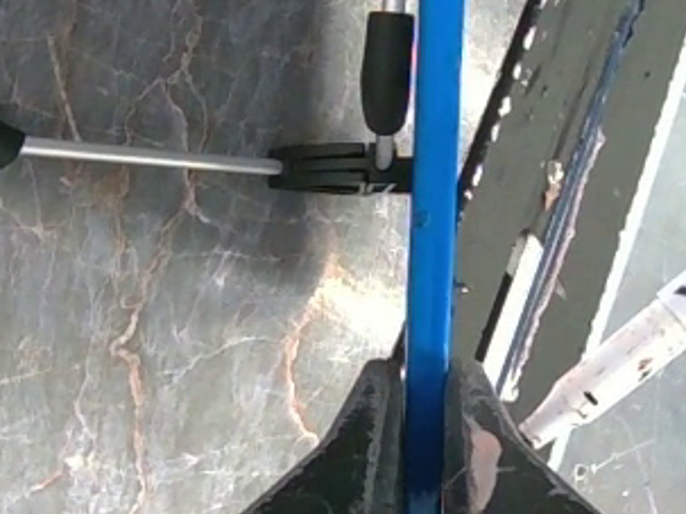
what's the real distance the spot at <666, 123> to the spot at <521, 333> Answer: 15.5 cm
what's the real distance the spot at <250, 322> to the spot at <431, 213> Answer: 20.2 cm
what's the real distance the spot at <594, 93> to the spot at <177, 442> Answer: 25.6 cm
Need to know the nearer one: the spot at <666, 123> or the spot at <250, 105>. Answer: the spot at <250, 105>
